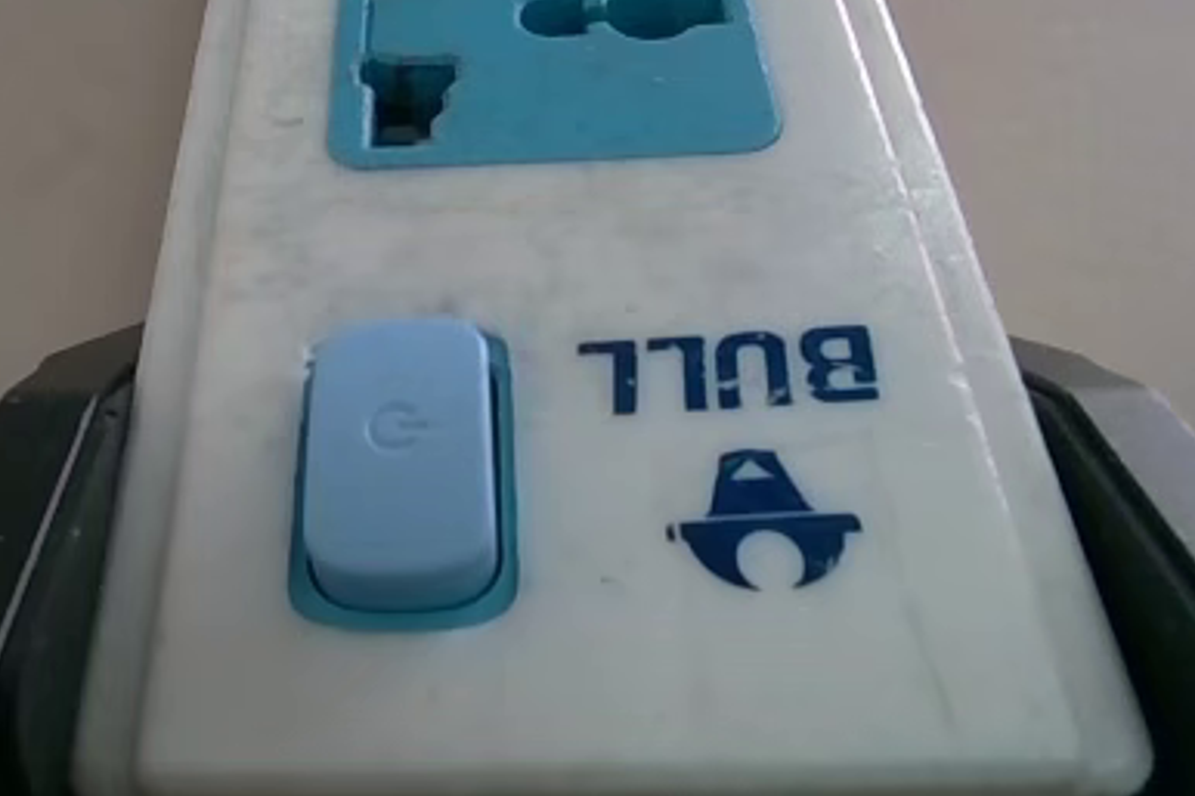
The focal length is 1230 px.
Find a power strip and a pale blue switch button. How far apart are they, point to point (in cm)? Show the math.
Power strip: pixel (595, 559), depth ≈ 6.8 cm
Pale blue switch button: pixel (404, 534), depth ≈ 6.6 cm
Gap across the image ≈ 1.1 cm
Depth gap = 6.8 − 6.6 = 0.2 cm
Total distance = √(gap across the image² + depth gap²) = √(1.1² + 0.2²) = 1.1 cm
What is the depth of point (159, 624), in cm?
6.7
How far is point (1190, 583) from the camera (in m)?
0.063
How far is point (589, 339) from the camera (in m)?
0.075
